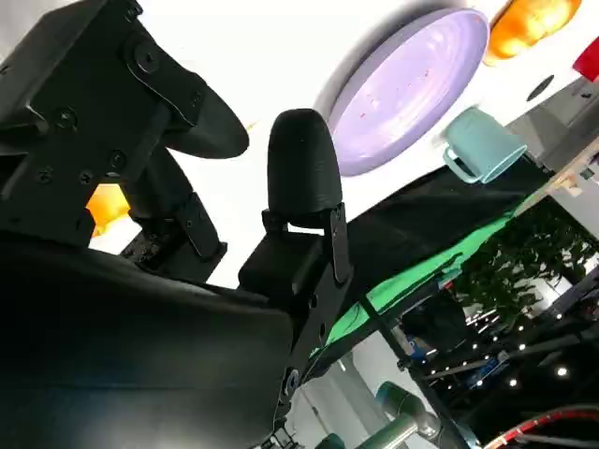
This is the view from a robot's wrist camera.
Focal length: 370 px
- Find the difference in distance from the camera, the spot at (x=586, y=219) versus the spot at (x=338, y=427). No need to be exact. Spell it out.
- Twenty-one inches
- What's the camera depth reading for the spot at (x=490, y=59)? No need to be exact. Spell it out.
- Sixteen inches
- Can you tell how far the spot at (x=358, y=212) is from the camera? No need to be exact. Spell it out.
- Twenty-five inches
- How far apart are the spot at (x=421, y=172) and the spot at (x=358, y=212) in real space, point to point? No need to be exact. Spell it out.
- Six inches
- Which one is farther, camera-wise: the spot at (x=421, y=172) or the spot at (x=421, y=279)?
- The spot at (x=421, y=279)
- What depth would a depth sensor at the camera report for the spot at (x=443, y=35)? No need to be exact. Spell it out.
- Thirteen inches
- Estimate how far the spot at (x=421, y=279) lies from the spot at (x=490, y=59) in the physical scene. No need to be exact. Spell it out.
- Thirty-four inches
